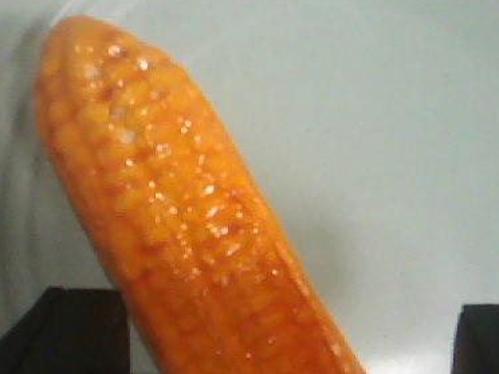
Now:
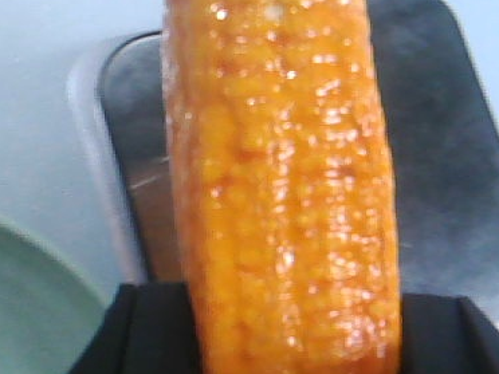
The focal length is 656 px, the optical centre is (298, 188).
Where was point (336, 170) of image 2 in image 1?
moved
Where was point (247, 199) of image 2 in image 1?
moved
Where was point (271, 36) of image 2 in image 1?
moved
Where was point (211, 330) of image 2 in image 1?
moved
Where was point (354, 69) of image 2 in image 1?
moved
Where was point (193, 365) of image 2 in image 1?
on the gripper
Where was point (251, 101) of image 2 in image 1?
moved
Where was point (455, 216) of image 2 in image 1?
out of view
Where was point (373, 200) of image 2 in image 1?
moved
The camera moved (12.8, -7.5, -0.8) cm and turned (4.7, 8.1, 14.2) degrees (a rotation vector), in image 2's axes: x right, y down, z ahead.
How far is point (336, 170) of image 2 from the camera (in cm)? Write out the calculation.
Same point in image 1: it moved, so can't triangulate
Depth ≈ 9.6 cm
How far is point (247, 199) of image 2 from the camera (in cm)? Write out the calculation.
Same point in image 1: it moved, so can't triangulate
Depth ≈ 9.3 cm
